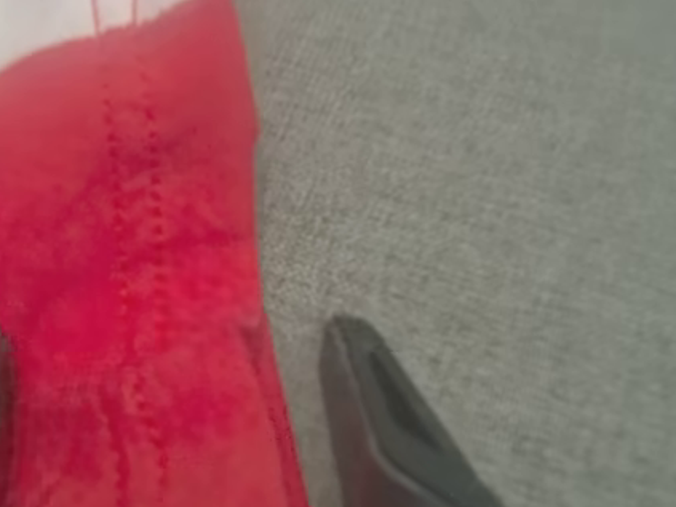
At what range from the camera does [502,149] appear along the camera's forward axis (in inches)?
4.98

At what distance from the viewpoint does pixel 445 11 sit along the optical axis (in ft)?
0.474

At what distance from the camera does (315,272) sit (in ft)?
0.363

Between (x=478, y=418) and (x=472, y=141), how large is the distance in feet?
0.148

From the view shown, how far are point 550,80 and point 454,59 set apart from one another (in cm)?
1.5

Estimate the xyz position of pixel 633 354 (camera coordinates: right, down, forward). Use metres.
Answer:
(0.036, 0.013, 0.108)

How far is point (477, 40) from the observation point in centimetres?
14.1

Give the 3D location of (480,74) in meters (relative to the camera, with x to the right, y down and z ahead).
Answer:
(0.022, -0.029, 0.136)

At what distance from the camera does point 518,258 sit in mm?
115

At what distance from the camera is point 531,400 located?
104mm

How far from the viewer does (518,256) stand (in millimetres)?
115

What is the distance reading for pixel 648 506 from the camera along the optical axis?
9.7cm

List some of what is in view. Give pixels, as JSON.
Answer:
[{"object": "stitched hem", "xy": [157, 165]}]
